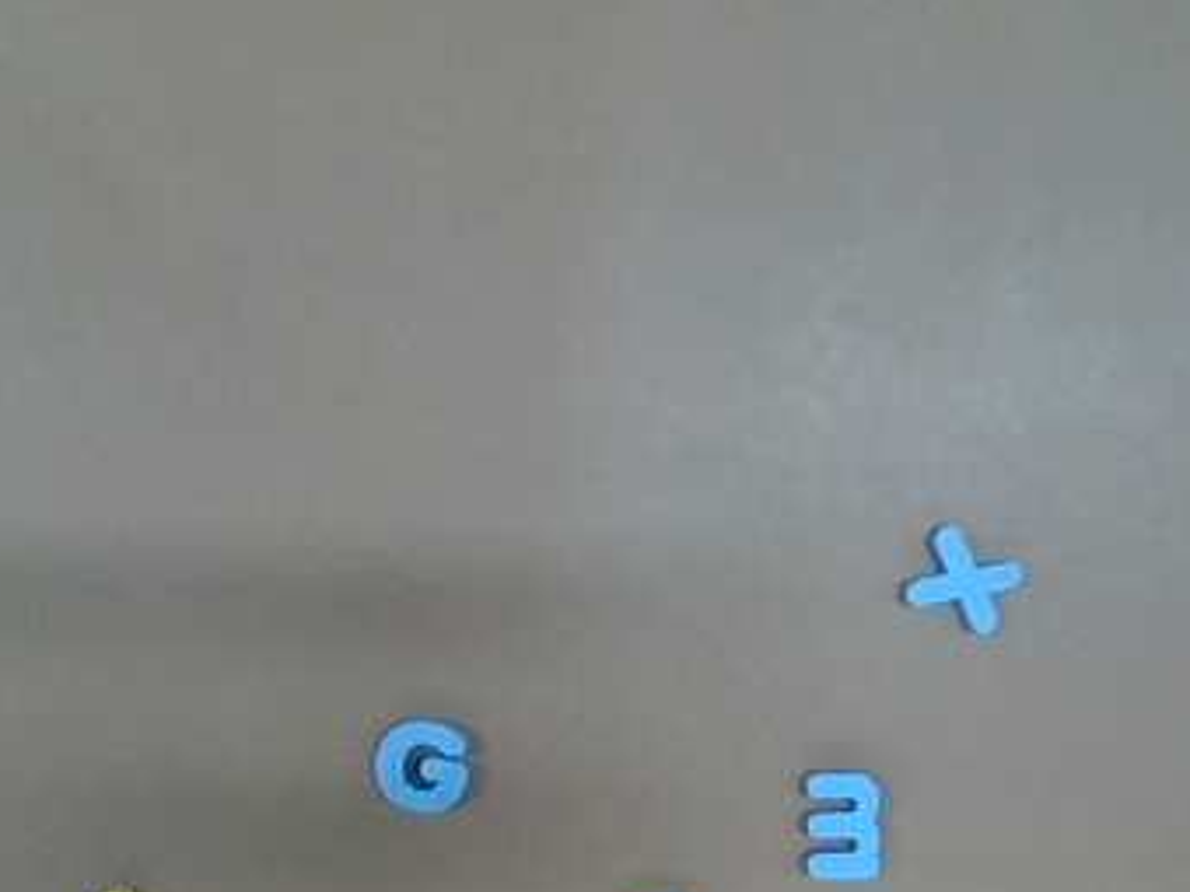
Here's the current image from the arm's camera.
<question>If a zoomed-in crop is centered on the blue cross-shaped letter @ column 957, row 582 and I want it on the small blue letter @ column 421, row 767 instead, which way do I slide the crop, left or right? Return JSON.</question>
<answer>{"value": "left"}</answer>
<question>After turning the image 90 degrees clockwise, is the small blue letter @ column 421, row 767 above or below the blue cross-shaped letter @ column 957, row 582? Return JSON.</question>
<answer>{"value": "above"}</answer>
